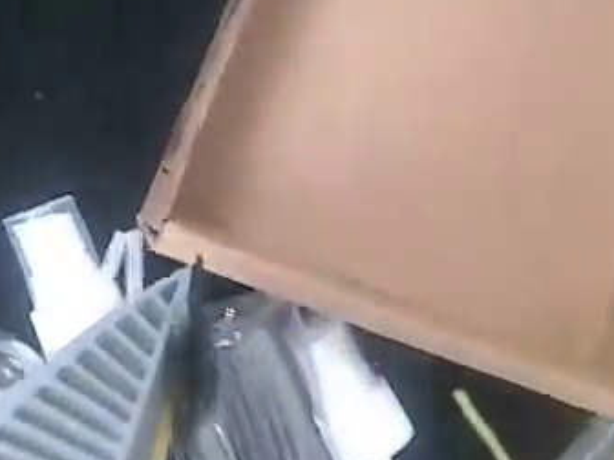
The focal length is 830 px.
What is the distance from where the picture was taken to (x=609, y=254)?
0.265m

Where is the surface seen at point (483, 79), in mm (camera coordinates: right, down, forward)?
(54, -46, 252)

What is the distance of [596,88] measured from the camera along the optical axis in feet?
0.858

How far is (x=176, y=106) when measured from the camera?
22.9cm

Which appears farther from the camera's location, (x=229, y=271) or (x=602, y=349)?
(x=602, y=349)

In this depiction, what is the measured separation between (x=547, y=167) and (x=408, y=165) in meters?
0.046

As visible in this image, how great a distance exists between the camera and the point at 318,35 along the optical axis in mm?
238

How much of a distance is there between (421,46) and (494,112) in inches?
1.21

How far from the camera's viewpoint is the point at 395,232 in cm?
24.6

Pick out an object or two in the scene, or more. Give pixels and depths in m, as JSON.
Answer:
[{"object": "box", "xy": [499, 101], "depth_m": 0.253}]

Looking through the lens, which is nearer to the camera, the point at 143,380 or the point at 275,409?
the point at 143,380

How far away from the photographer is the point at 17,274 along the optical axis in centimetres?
22.1

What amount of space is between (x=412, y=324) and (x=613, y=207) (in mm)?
99

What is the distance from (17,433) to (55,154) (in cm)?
14.0

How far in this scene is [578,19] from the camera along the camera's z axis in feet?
0.849

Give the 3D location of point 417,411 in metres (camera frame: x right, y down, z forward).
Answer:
(0.033, 0.054, 0.252)

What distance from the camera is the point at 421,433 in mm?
253

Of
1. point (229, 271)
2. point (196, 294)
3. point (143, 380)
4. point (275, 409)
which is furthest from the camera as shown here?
point (275, 409)
